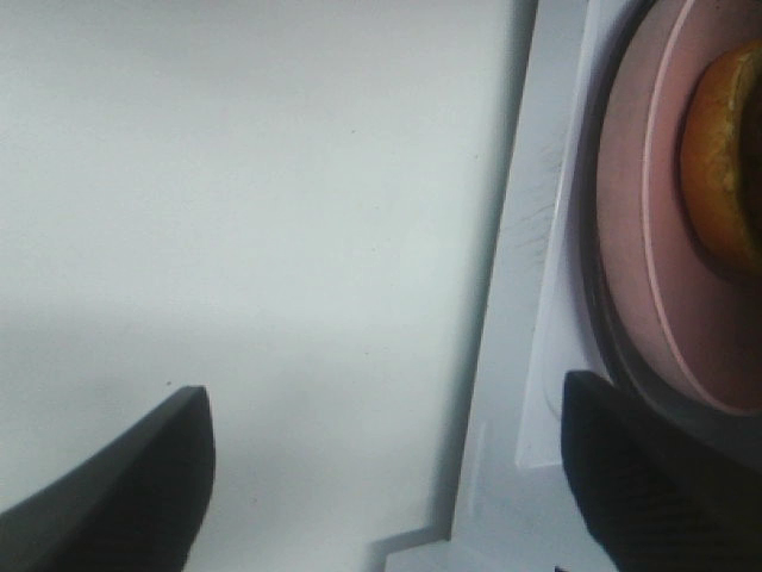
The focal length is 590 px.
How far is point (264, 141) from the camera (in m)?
0.215
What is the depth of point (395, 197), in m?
0.252
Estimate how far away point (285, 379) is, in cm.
22.8
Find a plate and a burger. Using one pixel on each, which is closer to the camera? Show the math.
Plate: at (631, 238), depth: about 22.4 cm
Burger: at (729, 155), depth: about 25.4 cm
Depths: 22.4 < 25.4
Closer: plate
